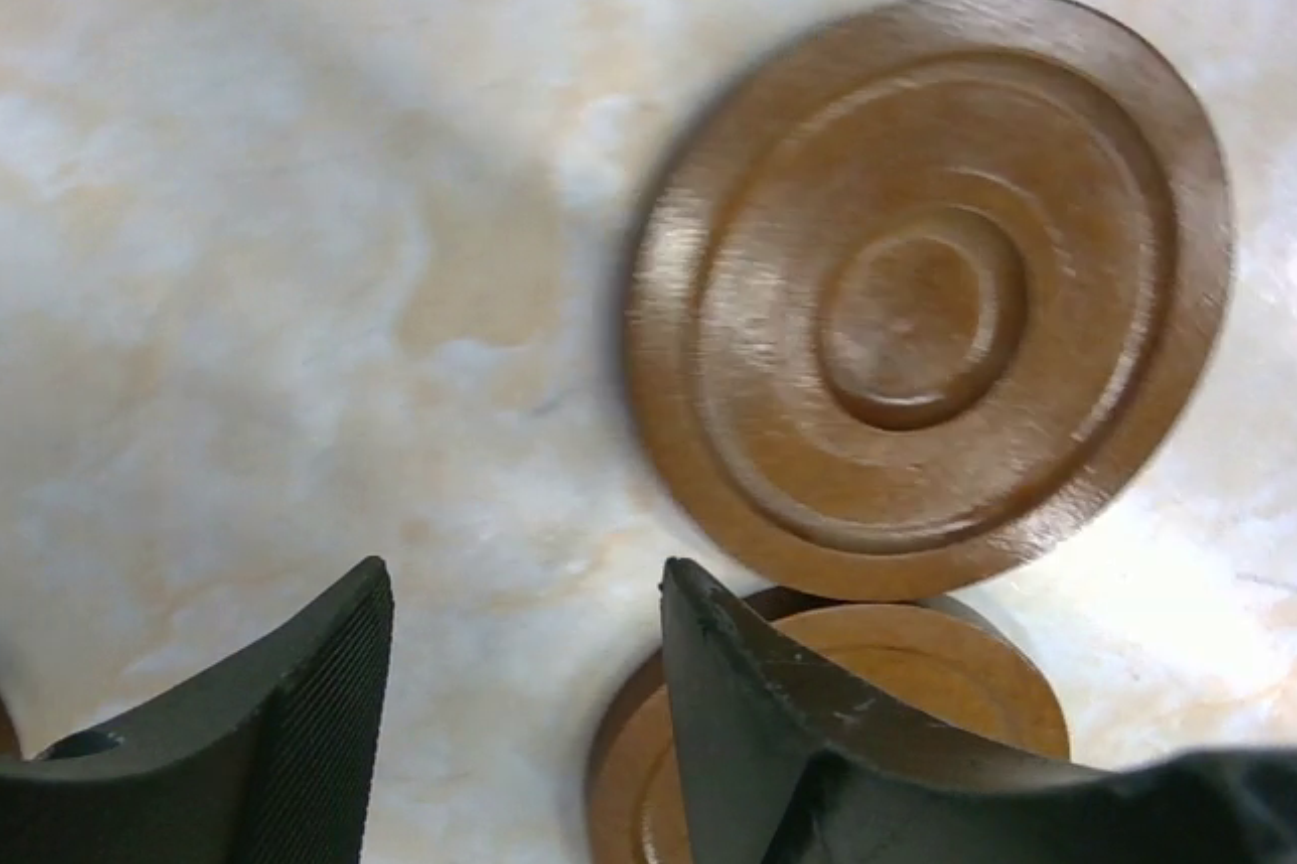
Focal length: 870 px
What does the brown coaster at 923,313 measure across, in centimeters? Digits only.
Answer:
11
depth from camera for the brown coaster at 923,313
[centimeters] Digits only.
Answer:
16
